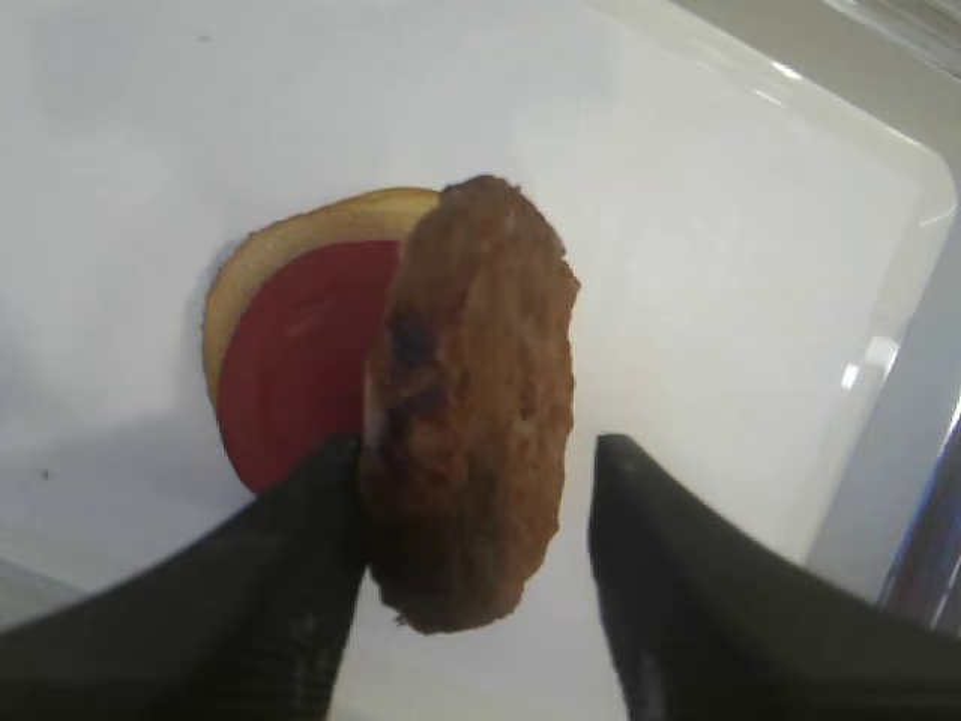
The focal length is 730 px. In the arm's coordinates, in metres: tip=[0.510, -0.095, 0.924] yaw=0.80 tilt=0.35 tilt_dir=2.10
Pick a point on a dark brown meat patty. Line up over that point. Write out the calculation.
Dark brown meat patty: pixel (472, 406)
Going straight down, the gripper lands at: (482, 488)
Gap right in the picture ≈ -0.004 m
Gap up in the picture ≈ 0.016 m
Picture right, in the arm's axes = (cos(yaw), sin(yaw)) = (cos(0.80), sin(0.80)) = (0.697, 0.717)
Picture up, in the arm's axes = (-sin(yaw), cos(yaw)) = (-0.717, 0.697)
Move = gap right * picture right + gap up * picture up = -0.004 * (0.697, 0.717) + 0.016 * (-0.717, 0.697) = (-0.014, 0.008) m
Target = tip + move = (0.510, -0.095) + (-0.014, 0.008) = (0.496, -0.087) m
Length of the move = sqrt((-0.014)^2 + 0.008^2) = 0.016 m
Lined up before the move (within 0.02 m)? 0.016 < 0.02, so yes
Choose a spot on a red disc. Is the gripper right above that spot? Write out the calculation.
Red disc: pixel (301, 376)
Going straight down, the gripper lands at: (482, 488)
Gap right in the picture ≈ -0.039 m
Gap up in the picture ≈ 0.013 m
Picture right, in the arm's axes = (cos(yaw), sin(yaw)) = (cos(0.80), sin(0.80)) = (0.697, 0.717)
Picture up, in the arm's axes = (-sin(yaw), cos(yaw)) = (-0.717, 0.697)
Move = gap right * picture right + gap up * picture up = -0.039 * (0.697, 0.717) + 0.013 * (-0.717, 0.697) = (-0.037, -0.019) m
Target = tip + move = (0.510, -0.095) + (-0.037, -0.019) = (0.473, -0.114) m
Length of the move = sqrt((-0.037)^2 + (-0.019)^2) = 0.042 m
Lined up (within 0.02 m)? 0.042 >= 0.02, so no
